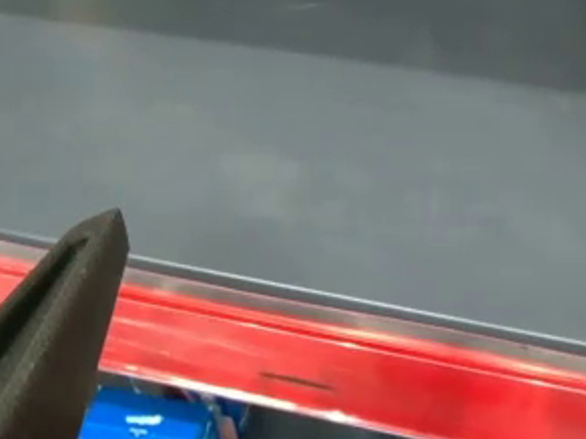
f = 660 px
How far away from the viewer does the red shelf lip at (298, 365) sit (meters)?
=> 0.247
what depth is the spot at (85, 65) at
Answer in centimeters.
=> 34.2
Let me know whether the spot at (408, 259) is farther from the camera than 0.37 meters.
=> no
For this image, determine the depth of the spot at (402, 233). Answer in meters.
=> 0.259
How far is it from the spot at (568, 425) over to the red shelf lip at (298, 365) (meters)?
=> 0.101
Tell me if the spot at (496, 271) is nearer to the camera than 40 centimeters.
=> yes
